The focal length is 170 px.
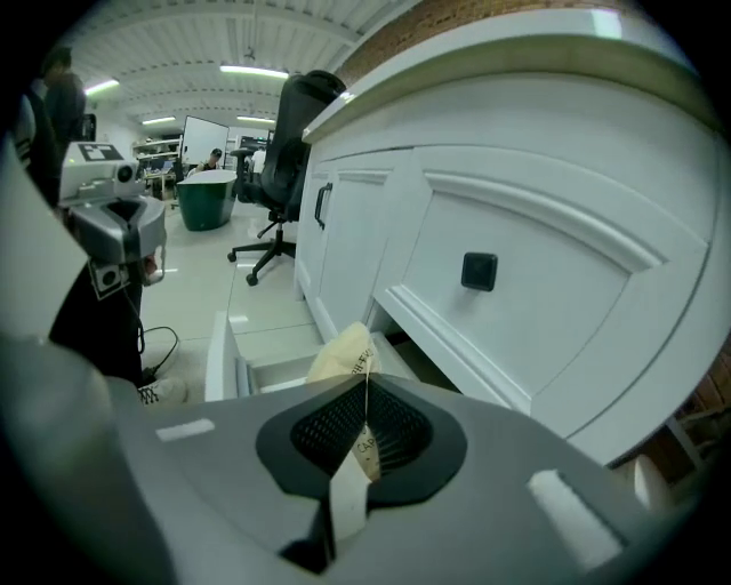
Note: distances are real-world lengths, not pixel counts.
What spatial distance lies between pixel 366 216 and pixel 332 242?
0.511 ft

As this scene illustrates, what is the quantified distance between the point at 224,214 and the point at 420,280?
2428mm

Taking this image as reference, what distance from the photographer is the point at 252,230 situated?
5.480ft

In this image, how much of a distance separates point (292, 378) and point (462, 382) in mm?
237

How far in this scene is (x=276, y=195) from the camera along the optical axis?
2.464 ft

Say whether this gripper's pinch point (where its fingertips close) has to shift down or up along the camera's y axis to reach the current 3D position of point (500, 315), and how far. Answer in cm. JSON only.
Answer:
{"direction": "up", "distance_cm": 3.2}

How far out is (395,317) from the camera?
0.232m

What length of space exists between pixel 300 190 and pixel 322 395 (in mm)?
965

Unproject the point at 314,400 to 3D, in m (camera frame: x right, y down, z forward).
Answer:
(-0.022, 0.048, 0.065)

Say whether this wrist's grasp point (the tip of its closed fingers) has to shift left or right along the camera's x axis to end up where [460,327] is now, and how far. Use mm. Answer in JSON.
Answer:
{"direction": "right", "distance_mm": 99}

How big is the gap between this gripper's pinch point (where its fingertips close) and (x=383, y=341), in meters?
0.208

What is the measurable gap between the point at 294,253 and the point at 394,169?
43.27 inches

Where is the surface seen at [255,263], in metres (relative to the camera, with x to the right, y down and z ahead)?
(-0.788, -0.193, 1.095)

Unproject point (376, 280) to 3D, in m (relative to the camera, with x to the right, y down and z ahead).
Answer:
(0.016, -0.016, 0.268)

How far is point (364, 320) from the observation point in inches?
12.39

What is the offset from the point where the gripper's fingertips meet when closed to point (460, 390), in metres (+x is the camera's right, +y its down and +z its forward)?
(0.103, 0.049, 0.041)

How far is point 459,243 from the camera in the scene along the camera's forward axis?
14.6cm

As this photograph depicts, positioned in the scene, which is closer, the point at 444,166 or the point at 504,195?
the point at 504,195

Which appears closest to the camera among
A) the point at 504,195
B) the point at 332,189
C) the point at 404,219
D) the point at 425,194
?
the point at 504,195

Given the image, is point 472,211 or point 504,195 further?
point 472,211

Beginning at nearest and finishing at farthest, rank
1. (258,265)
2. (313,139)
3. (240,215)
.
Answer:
(313,139) → (258,265) → (240,215)

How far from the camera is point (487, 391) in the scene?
123mm

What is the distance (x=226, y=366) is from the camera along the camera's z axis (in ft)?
0.421

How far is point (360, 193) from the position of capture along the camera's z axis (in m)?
0.293

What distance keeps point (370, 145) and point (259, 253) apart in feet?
4.272

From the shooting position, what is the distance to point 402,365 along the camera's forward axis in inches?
10.64

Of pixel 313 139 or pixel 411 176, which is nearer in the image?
pixel 411 176
